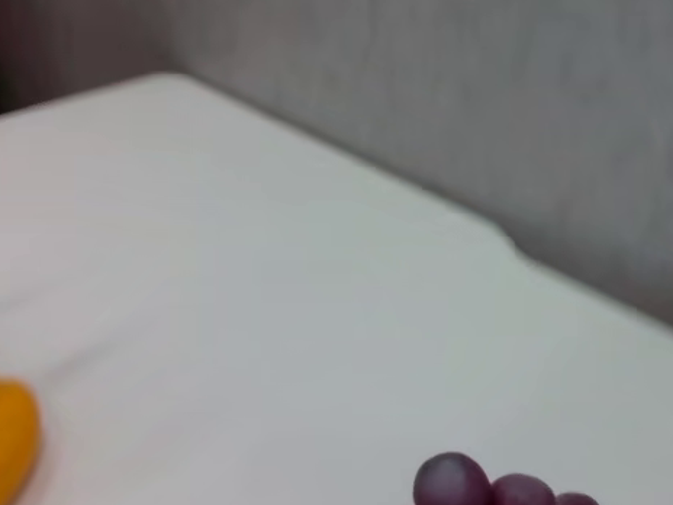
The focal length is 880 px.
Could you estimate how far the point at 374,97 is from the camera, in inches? Looks like 28.7 in.
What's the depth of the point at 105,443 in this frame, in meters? The point at 105,443 sits about 0.453 m away.
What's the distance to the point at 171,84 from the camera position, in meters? About 0.847 m.
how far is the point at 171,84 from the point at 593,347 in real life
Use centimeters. roughly 48.9 cm
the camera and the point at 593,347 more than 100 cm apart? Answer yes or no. no
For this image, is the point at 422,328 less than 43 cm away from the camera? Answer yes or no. no
